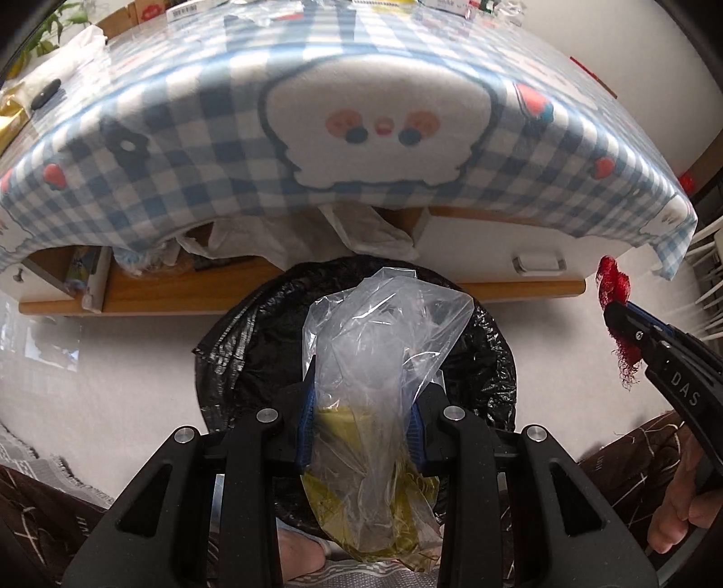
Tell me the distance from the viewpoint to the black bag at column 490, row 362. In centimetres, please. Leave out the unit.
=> 25.6
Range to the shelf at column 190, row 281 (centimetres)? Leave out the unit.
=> 34.4
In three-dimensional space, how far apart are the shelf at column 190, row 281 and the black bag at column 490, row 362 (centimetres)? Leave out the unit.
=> 39.5
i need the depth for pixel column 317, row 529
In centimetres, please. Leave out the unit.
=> 17.9
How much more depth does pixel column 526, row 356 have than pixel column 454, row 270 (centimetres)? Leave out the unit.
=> 20.1
